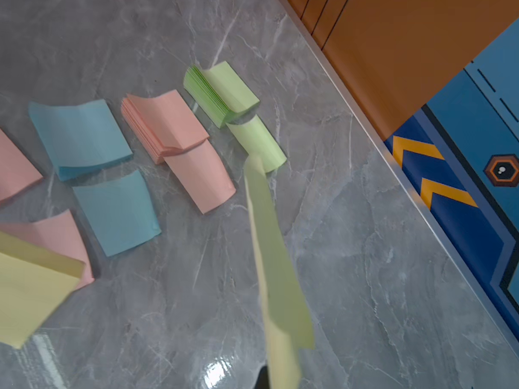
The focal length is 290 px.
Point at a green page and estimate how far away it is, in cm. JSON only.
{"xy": [258, 143], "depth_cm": 39.4}
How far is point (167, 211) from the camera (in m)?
0.334
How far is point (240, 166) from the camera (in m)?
0.384
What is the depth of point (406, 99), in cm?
45.4
